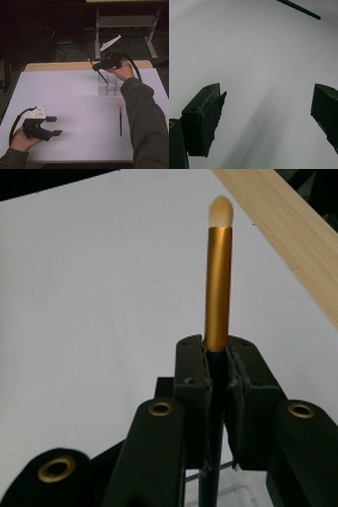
less depth (the spot at pixel (177,333) vs the spot at pixel (328,404)) - the spot at pixel (328,404)
the spot at pixel (55,444) vs the spot at pixel (182,308) nearer - the spot at pixel (55,444)
camera range to the spot at pixel (180,390) - 7.4 centimetres
viewer distance to the spot at pixel (162,414) - 6.7 centimetres
the spot at pixel (106,462) observed depth - 6.4 centimetres
the spot at pixel (328,404)–the spot at pixel (55,444) distance - 22.5 centimetres
measured distance the spot at pixel (177,333) to the spot at pixel (162,414) - 23.0 centimetres
range the spot at pixel (180,390) to the spot at pixel (106,462) - 2.3 centimetres
